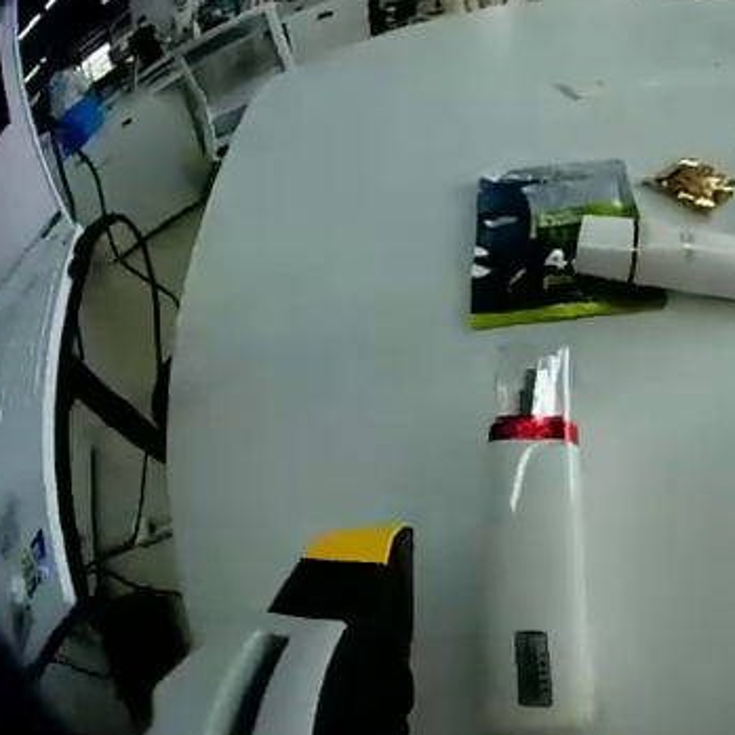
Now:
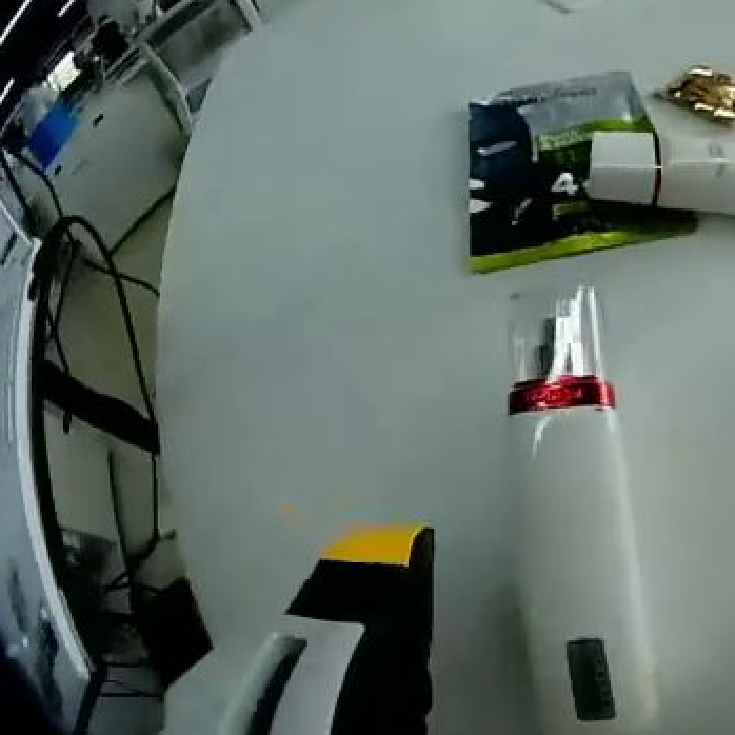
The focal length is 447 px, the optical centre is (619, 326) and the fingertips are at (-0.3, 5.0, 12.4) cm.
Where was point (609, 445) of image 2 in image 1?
[570, 475]
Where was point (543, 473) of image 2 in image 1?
[515, 494]
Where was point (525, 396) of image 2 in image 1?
[504, 429]
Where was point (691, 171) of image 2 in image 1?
[663, 255]
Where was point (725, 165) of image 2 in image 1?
[693, 251]
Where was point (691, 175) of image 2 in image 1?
[663, 259]
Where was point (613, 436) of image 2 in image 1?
[574, 469]
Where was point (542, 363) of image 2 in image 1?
[521, 404]
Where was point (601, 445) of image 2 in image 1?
[564, 474]
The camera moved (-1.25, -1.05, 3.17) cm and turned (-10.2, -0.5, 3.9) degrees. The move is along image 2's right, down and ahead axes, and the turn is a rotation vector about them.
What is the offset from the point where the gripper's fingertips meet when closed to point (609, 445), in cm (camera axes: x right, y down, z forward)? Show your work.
In image 1: (570, 475)
Lens distortion: too large to triangulate
Depth by eye: about 14.5 cm
Right of the camera = (x - centre x) * depth / focal length = (609 - 619) * 14.5 / 447 = -0.3 cm
Down from the camera = (y - centre y) * depth / focal length = (445 - 326) * 14.5 / 447 = 3.9 cm
From the fingertips = (right, down, depth) - fingertips = (-0.3, 3.9, 14.5) - (-0.3, 5.0, 12.4) = (0.0, -1.1, 2.1) cm
Would closing now pinch that exact spot? no
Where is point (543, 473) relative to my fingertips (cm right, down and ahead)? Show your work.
In image 1: (515, 494)
Lens distortion: too large to triangulate
Depth by eye: about 13.8 cm
Right of the camera: about -2.5 cm
Down from the camera: about 4.8 cm
From the fingertips = (right, down, depth) - fingertips = (-2.5, 4.8, 13.8) - (-0.3, 5.0, 12.4) = (-2.2, -0.2, 1.4) cm
Would closing now pinch that exact spot? maybe
